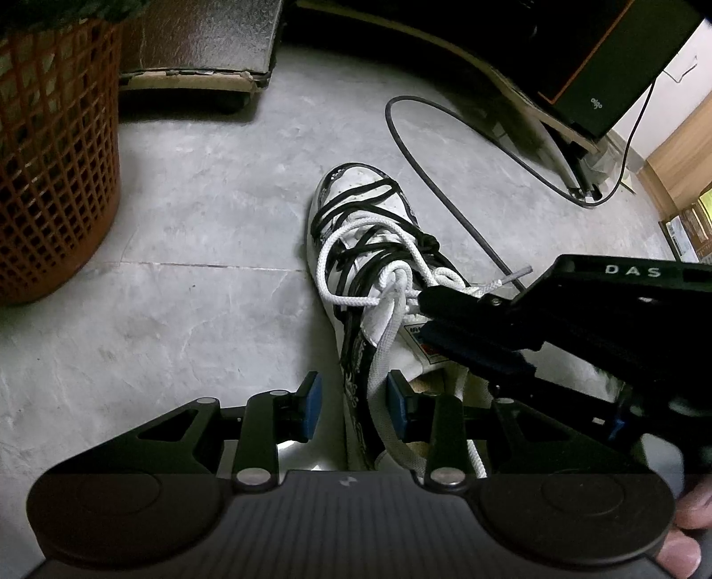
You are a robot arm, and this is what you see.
What is the distance between the camera and pixel x=130, y=135?
0.282 m.

depth of pixel x=230, y=526
0.045 m.

Is pixel x=144, y=389 at a shallower depth than pixel x=408, y=75?
Yes.

what is distance between pixel x=230, y=526 and pixel x=144, y=389
0.196 m.

How far is pixel x=269, y=358 from me, looking through this camera?
0.235 m.

the depth at pixel x=113, y=176?
0.210 m.

What's the distance from my viewpoint to pixel x=360, y=201?
0.243 m.

